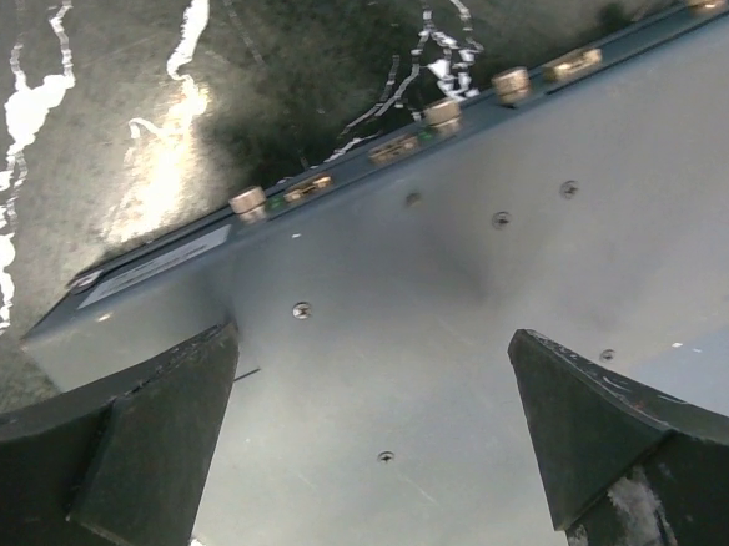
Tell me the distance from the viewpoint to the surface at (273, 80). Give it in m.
0.168 m from the camera.
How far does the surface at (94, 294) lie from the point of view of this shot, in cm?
About 16.0 cm from the camera.
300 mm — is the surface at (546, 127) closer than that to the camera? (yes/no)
yes
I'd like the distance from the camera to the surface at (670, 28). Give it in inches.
Roughly 5.8 in from the viewpoint.
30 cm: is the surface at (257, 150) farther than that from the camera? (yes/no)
no
